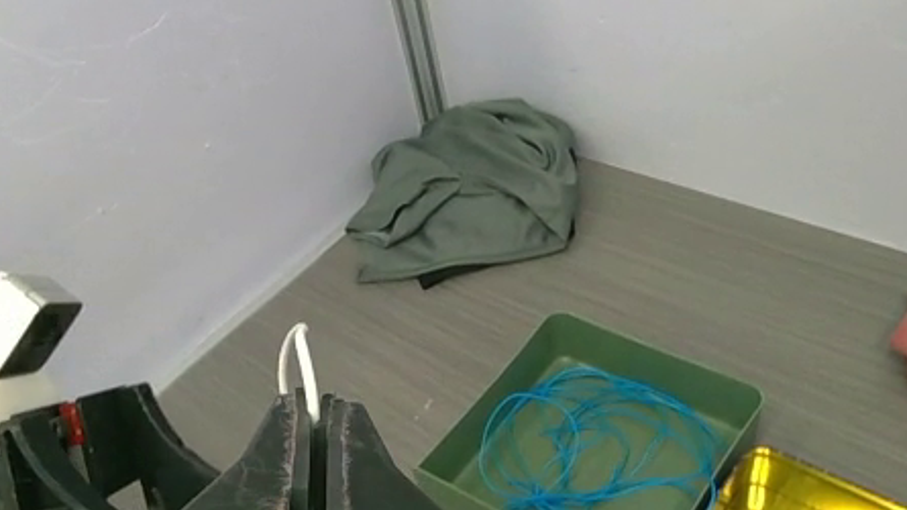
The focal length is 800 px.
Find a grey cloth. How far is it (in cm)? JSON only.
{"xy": [479, 190], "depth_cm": 84.2}
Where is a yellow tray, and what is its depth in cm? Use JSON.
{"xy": [759, 504], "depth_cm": 57.2}
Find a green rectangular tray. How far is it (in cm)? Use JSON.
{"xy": [565, 341], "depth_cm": 70.0}
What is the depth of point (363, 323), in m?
0.821
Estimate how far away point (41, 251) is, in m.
0.755
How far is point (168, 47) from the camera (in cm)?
76.0
